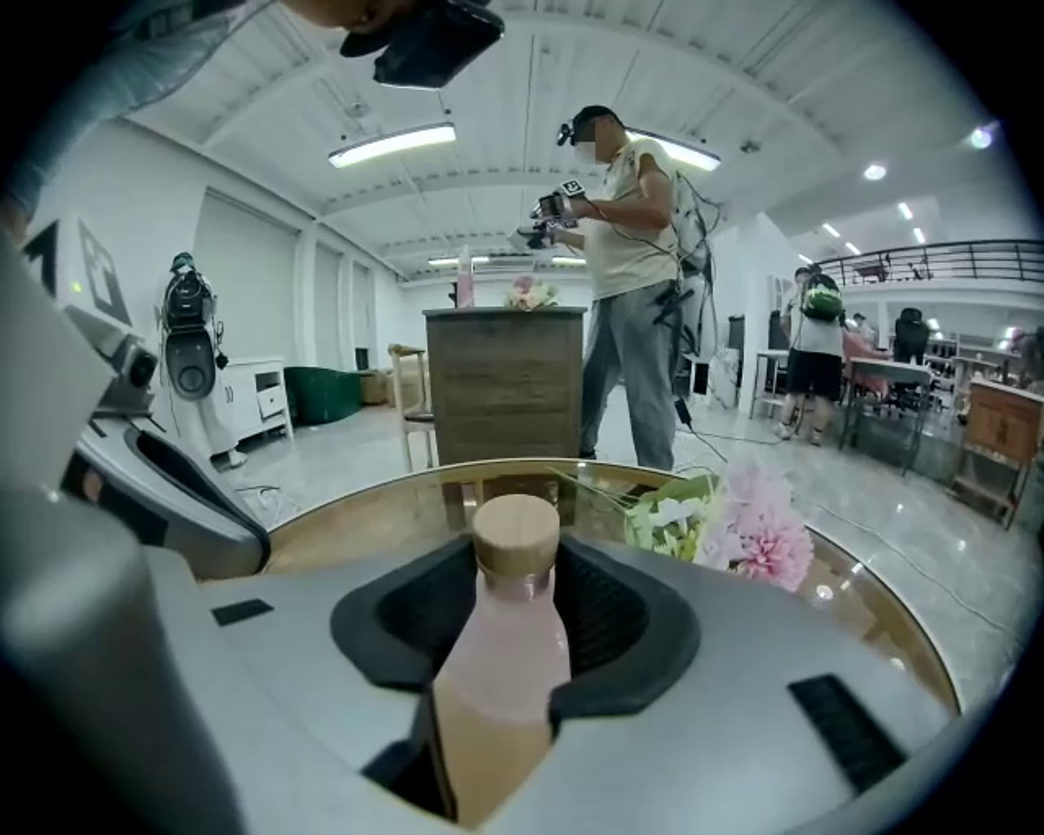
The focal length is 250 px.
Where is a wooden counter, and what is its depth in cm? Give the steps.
Pixel: (506, 384)
Endpoints: (430, 388), (580, 381)
Apparent size = √((580 − 430)² + (388 − 381)²) = 150 px
True size ≈ 45.2 cm
Depth = focal length × true size ÷ apparent size = 250 × 45.2 ÷ 150 = 75.3 cm
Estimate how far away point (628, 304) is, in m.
0.773
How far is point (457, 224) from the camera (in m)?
3.330
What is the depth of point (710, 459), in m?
1.312
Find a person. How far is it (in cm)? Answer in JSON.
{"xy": [628, 263], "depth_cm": 73.1}
